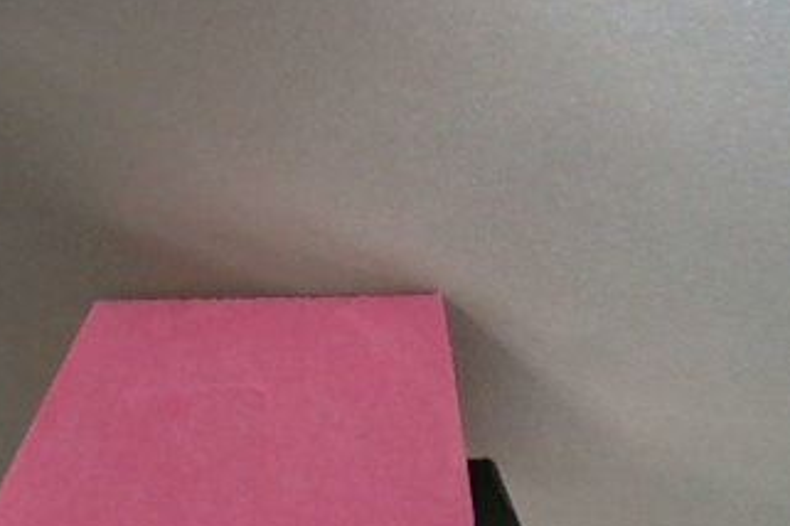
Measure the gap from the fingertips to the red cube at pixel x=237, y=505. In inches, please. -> Around 1.9in to the red cube at pixel x=237, y=505.
